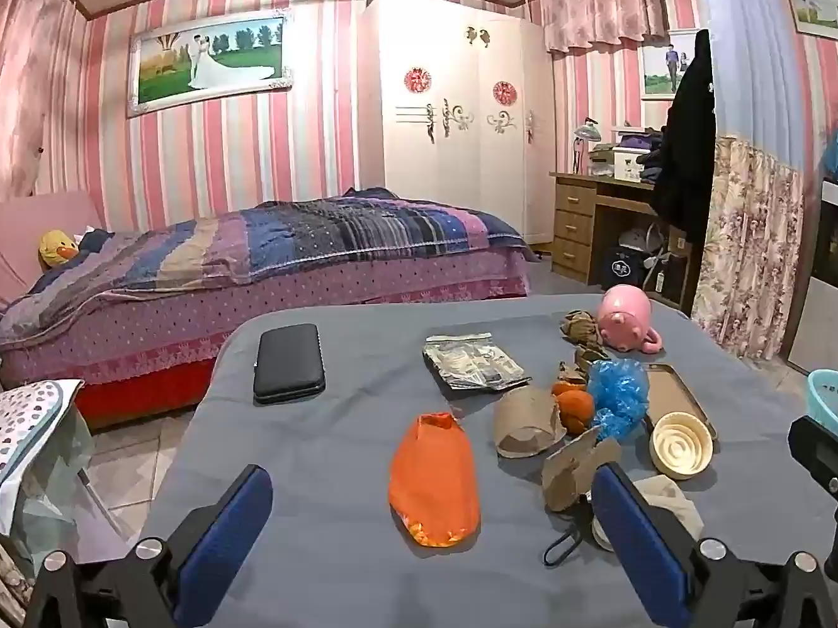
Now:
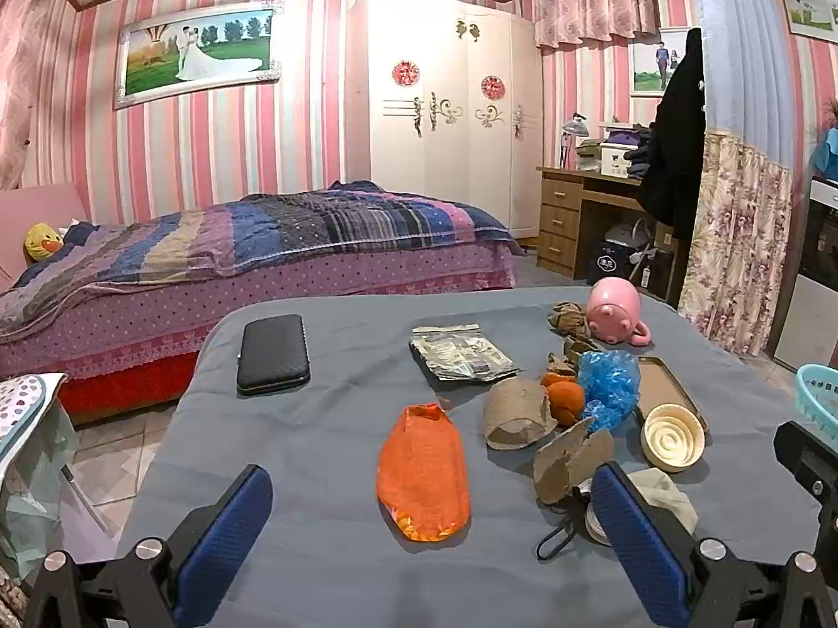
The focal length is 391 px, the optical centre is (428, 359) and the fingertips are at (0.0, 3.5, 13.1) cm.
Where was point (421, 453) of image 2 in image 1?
[431, 461]
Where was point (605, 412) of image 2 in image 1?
[613, 420]
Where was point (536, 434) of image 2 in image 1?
[545, 442]
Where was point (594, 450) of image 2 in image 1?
[601, 457]
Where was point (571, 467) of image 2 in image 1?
[578, 474]
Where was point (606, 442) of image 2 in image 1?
[614, 449]
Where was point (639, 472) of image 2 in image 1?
[647, 479]
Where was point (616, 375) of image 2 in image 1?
[625, 383]
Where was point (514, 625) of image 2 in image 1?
[515, 627]
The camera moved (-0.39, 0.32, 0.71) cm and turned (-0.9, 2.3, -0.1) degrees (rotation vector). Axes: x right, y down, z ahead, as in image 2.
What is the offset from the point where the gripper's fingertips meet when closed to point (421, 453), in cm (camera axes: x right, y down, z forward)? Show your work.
Match in image 1: (431, 461)
Lens distortion: small
With the camera's turn undone = (431, 461) rotated by (0.9, -2.3, 0.1) degrees = (415, 455)
Disparity in x = 415 − 421 = -6 px, too small to triangulate
Depth by eye ≈ 29.2 cm
Right of the camera ≈ -0.6 cm
Down from the camera ≈ 7.2 cm
From the fingertips = (right, down, depth) − fingertips = (-0.6, 7.2, 29.2) − (0.0, 3.5, 13.1) = (-0.6, 3.7, 16.1) cm
Between the fingers? no
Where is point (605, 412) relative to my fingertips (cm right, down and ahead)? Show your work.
Match in image 1: (613, 420)
Lens distortion: too large to triangulate
Depth by eye ≈ 30.2 cm
Right of the camera ≈ 14.8 cm
Down from the camera ≈ 4.4 cm
From the fingertips = (right, down, depth) − fingertips = (14.8, 4.4, 30.2) − (0.0, 3.5, 13.1) = (14.8, 0.9, 17.1) cm
Between the fingers? no
